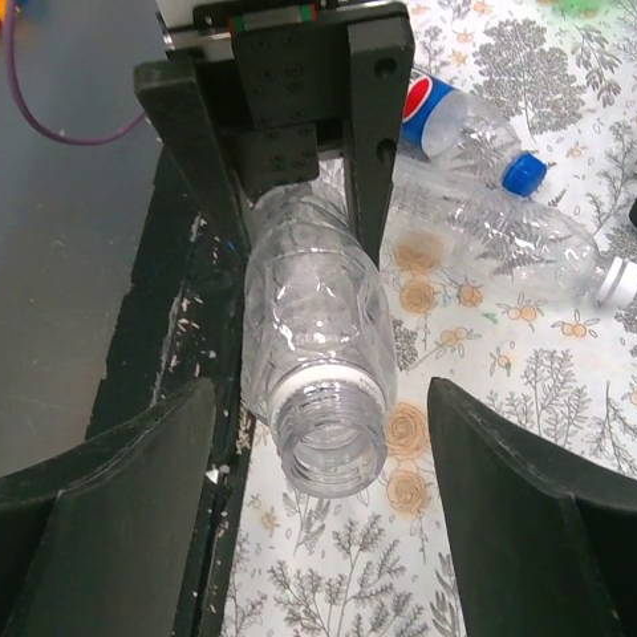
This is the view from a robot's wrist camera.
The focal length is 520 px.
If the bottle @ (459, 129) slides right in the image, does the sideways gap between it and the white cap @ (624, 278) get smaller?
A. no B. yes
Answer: B.
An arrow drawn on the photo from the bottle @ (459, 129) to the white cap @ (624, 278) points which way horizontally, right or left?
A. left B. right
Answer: B.
